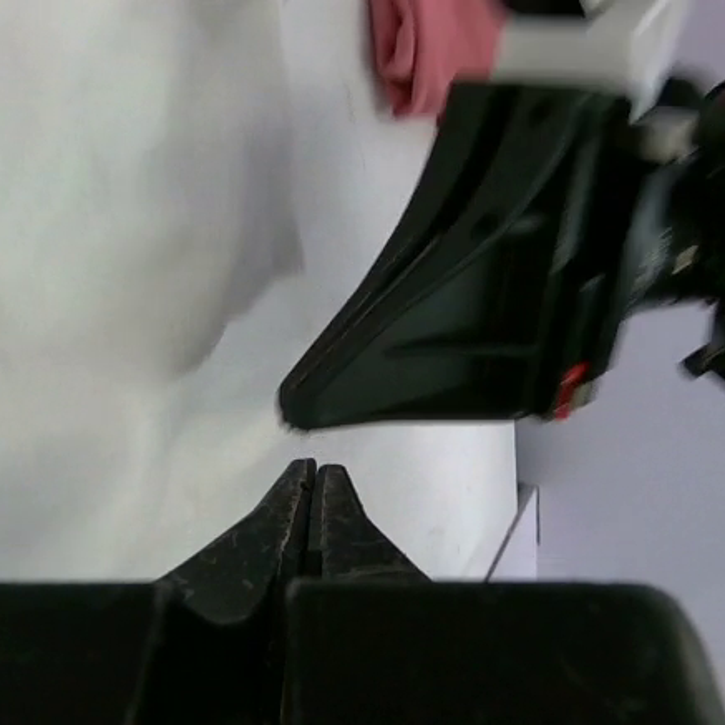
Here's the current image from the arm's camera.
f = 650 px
To line the gripper up with the cloth at (428,42), it needs to move 5.3 centimeters to the right.
Looking down the gripper's axis, the fingertips are behind the cloth at (428,42) by 30.7 centimeters.
